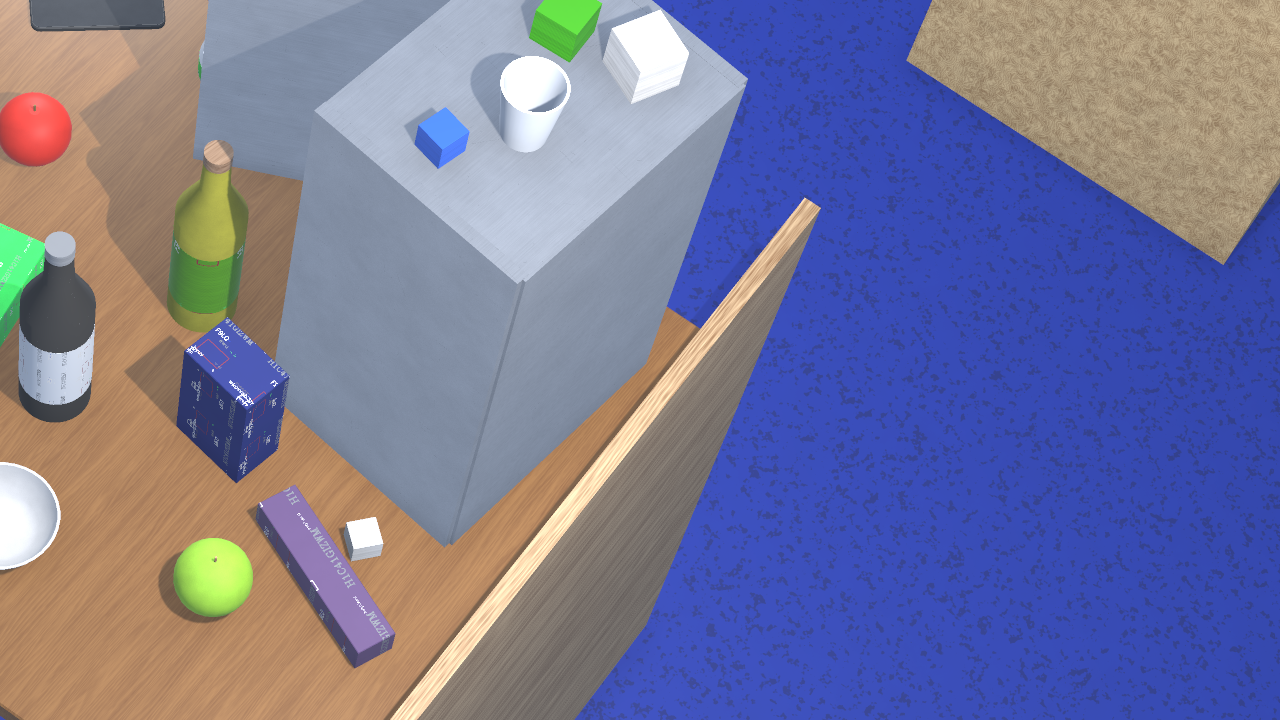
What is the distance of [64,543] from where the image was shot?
334.2 centimetres

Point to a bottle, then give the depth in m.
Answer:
[208, 245], 3.336 m

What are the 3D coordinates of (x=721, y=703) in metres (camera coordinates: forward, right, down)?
(4.176, 0.106, 0.445)

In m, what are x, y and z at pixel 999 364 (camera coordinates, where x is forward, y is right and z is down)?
(4.506, 0.502, 0.006)

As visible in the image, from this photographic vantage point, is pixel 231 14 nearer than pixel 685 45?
No

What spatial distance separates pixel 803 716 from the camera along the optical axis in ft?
13.737

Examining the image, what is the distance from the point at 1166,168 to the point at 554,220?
1793 millimetres

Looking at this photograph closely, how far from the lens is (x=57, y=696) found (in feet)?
10.689

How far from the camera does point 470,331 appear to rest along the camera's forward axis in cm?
306.5

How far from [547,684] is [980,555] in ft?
2.925

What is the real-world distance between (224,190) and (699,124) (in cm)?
53.3

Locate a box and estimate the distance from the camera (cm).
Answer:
(325, 576), 333.2 cm

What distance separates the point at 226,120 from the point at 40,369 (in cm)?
37.9

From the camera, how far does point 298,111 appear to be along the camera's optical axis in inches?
137.33

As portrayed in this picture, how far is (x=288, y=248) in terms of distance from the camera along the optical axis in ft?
11.686

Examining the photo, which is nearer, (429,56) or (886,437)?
(429,56)

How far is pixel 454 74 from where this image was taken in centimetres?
304.6

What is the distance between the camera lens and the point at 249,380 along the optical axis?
3285mm

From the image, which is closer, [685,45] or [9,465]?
[685,45]
